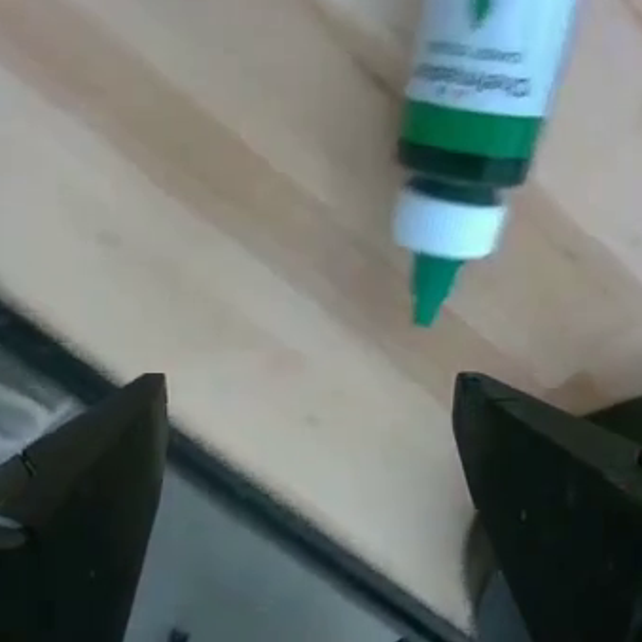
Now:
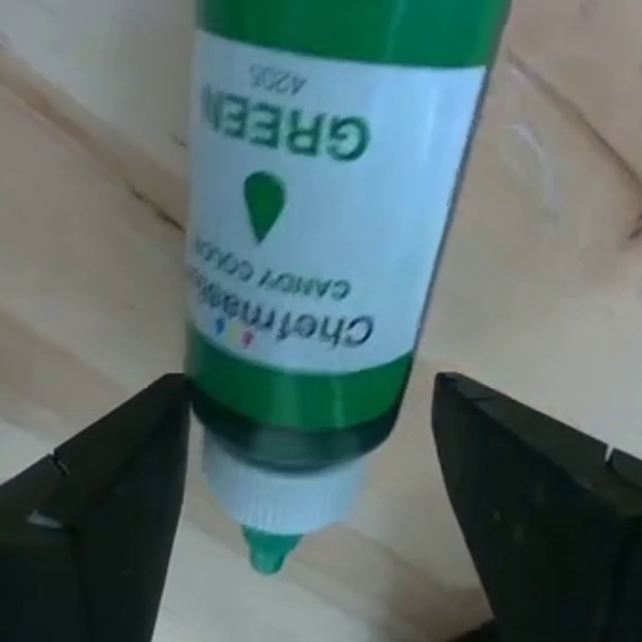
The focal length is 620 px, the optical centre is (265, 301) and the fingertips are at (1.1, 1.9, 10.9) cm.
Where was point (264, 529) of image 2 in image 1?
[435, 251]
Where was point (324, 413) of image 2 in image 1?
[496, 144]
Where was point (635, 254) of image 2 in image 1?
out of view
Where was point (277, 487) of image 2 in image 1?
[451, 213]
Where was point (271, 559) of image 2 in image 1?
[430, 305]
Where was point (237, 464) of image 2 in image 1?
[422, 199]
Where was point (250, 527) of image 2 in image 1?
[424, 252]
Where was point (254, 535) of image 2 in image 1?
[426, 263]
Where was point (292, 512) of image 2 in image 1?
[459, 235]
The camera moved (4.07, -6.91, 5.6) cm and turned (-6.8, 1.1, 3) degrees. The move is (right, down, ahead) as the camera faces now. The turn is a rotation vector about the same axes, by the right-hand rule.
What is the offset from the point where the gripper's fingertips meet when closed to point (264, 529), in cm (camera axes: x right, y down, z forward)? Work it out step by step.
In image 1: (435, 251)
Lens distortion: small
With the camera's turn undone = (435, 251) rotated by (6.8, -1.1, -3) degrees = (420, 168)
Parallax in y = 168 - 529 = -361 px
Pixels from centre = 168 - 301 = -133 px
Depth = (focal length * move down - pixels from centre * move ahead) / parallax = (620 * (-6.91) - (-133) * 5.6) / (-361) = (-4284.2 - (-744.8)) / (-361) = -3539.4 / (-361) = 9.8 cm
Right of the camera = (x - centre x) * depth / focal length = (264 - 265) * 9.8 / 620 = 0.0 cm
Down from the camera = (y - centre y) * depth / focal length = (529 - 301) * 9.8 / 620 = 3.6 cm
Offset = (right, down, depth) - fingertips = (0.0, 3.6, 9.8) - (1.1, 1.9, 10.9) = (-1.1, 1.7, -1.1) cm
Between the fingers? maybe
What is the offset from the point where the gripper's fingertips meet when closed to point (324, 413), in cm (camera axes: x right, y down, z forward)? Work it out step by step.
In image 1: (496, 144)
Lens distortion: small
With the camera's turn undone = (496, 144) rotated by (6.8, -1.1, -3) degrees = (481, 52)
Parallax in y = 52 - 413 = -361 px
Pixels from centre = 52 - 301 = -249 px
Depth = (focal length * move down - pixels from centre * move ahead) / parallax = (620 * (-6.91) - (-249) * 5.6) / (-361) = (-4284.2 - (-1394.4)) / (-361) = -2889.8 / (-361) = 8.0 cm
Right of the camera = (x - centre x) * depth / focal length = (324 - 265) * 8.0 / 620 = 0.8 cm
Down from the camera = (y - centre y) * depth / focal length = (413 - 301) * 8.0 / 620 = 1.4 cm
Offset = (right, down, depth) - fingertips = (0.8, 1.4, 8.0) - (1.1, 1.9, 10.9) = (-0.3, -0.5, -2.9) cm
Between the fingers? maybe
